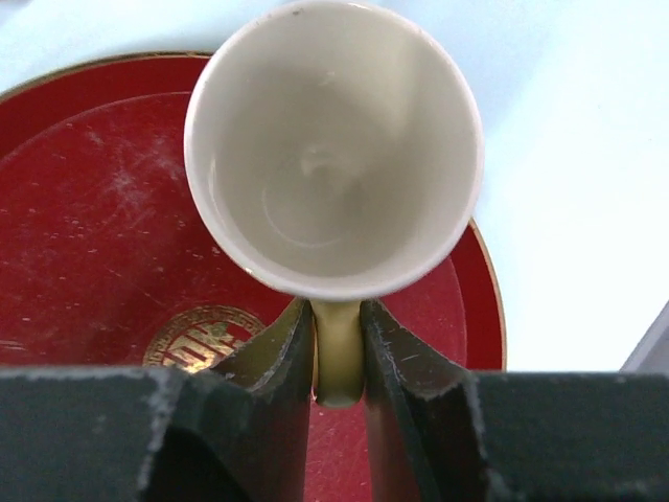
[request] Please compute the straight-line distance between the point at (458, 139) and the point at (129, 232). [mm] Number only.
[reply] 160
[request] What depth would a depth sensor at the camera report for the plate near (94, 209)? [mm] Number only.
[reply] 194
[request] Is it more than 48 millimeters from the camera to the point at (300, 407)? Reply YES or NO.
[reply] YES.
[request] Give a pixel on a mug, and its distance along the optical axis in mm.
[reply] (335, 146), 156 millimeters
